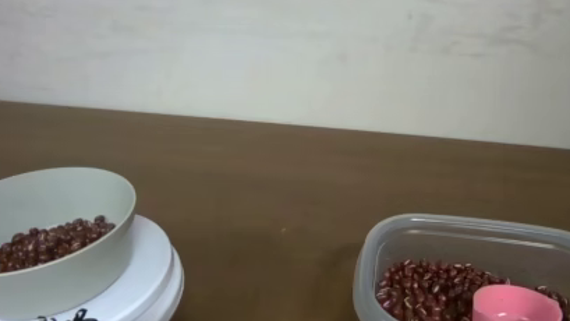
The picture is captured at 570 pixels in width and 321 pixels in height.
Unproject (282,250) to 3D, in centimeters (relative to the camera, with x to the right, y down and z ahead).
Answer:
(-0.1, 7.9, 39.5)

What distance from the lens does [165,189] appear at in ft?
1.618

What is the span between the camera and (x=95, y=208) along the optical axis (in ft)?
1.162

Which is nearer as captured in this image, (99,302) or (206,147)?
(99,302)

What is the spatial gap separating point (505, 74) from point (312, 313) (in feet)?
1.303

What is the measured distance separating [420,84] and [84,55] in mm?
471

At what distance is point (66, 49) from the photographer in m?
0.682

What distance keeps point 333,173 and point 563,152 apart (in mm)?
307

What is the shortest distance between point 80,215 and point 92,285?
0.292ft

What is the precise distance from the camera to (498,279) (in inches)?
11.36

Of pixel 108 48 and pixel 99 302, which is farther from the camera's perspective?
pixel 108 48

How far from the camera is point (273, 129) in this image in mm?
629

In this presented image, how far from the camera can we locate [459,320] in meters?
0.251

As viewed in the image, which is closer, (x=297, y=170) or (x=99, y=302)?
(x=99, y=302)

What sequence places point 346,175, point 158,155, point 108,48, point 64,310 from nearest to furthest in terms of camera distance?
point 64,310
point 346,175
point 158,155
point 108,48

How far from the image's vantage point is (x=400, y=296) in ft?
0.896

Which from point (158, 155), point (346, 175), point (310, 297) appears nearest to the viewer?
point (310, 297)

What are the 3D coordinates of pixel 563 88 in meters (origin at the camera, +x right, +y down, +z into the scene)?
(0.345, -0.089, 0.529)

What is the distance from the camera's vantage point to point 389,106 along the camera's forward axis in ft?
1.959

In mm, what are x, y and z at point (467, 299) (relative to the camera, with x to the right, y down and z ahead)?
(114, 86, 267)

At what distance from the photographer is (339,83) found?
1.971 ft

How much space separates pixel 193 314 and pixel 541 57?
0.483 meters

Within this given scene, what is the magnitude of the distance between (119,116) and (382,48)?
0.385m
